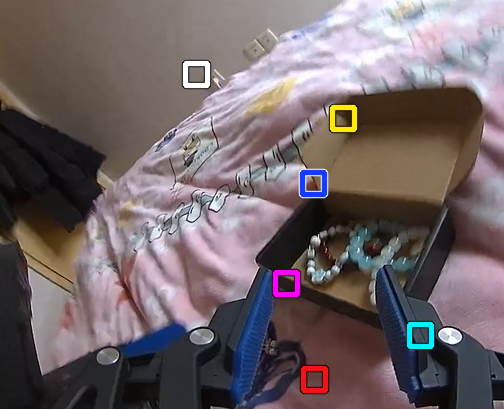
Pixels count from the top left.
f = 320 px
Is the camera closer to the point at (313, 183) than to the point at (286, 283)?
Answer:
No
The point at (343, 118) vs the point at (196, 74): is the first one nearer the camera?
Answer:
Yes
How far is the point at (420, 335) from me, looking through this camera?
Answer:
Approx. 7.1 cm
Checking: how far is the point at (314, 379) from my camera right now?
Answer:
Approx. 23.9 cm
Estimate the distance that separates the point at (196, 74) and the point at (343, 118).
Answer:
Approx. 160.8 cm
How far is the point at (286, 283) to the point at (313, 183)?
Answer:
Approx. 14.3 cm
